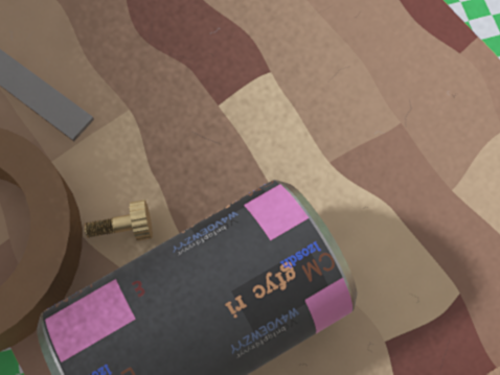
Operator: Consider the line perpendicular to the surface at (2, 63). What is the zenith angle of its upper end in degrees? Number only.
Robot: 0
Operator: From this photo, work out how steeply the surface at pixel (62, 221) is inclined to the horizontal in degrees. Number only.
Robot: 0
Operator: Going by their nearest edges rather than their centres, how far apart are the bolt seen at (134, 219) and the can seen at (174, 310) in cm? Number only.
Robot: 2.0
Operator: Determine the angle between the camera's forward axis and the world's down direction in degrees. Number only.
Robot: 22
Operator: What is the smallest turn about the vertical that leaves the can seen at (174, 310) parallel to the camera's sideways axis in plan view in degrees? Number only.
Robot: 31
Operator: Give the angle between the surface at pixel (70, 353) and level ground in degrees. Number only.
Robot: 6
